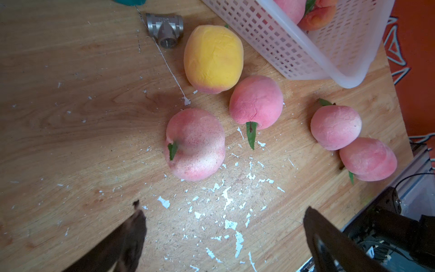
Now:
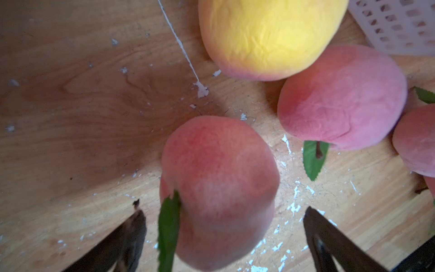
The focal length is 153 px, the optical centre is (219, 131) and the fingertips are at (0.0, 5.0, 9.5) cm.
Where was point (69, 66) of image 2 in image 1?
[117, 89]
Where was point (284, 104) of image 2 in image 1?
[230, 105]
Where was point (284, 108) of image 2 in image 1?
[231, 108]
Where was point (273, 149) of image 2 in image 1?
[232, 135]
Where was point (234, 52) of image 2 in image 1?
[199, 79]
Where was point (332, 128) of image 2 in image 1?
[250, 112]
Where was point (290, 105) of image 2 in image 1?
[232, 105]
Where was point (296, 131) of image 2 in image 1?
[237, 118]
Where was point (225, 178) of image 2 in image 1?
[195, 124]
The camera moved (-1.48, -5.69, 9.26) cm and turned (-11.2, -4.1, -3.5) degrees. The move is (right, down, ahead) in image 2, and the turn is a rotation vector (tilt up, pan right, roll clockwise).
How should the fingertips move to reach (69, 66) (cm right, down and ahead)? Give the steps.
In image 1: (117, 89)
Lens distortion: small
With the camera's turn undone = (117, 89) rotated by (11.2, 4.1, 3.5) degrees = (129, 51)
Parallax in x = 129 − 69 = 60 px
Pixels from centre = 129 − 219 = -90 px
Depth = (focal length × move right − pixels from centre × move ahead) / parallax = (153 × (-1.48) − (-90) × 9.26) / 60 = (-226.44 − (-833.4)) / 60 = 606.96 / 60 = 10.1 cm
Right of the camera ≈ -10.0 cm
Down from the camera ≈ -4.1 cm
From the fingertips = (right, down, depth) − fingertips = (-10.0, -4.1, 10.1) − (0.0, 5.0, 9.5) = (-10.0, -9.1, 0.6) cm
Between the fingers? no
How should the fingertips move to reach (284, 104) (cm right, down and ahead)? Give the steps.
In image 1: (230, 105)
Lens distortion: small
With the camera's turn undone = (230, 105) rotated by (11.2, 4.1, 3.5) degrees = (245, 74)
Parallax in x = 245 − 284 = -39 px
Pixels from centre = 245 − 219 = 26 px
Depth = (focal length × move right − pixels from centre × move ahead) / parallax = (153 × (-1.48) − 26 × 9.26) / (-39) = (-226.44 − 240.76) / (-39) = -467.2 / (-39) = 12.0 cm
Right of the camera = (x − centre x) × depth / focal length = (284 − 219) × 12.0 / 153 = 5.1 cm
Down from the camera = (y − centre y) × depth / focal length = (104 − 131) × 12.0 / 153 = -2.1 cm
From the fingertips = (right, down, depth) − fingertips = (5.1, -2.1, 12.0) − (0.0, 5.0, 9.5) = (5.1, -7.1, 2.5) cm
Between the fingers? no
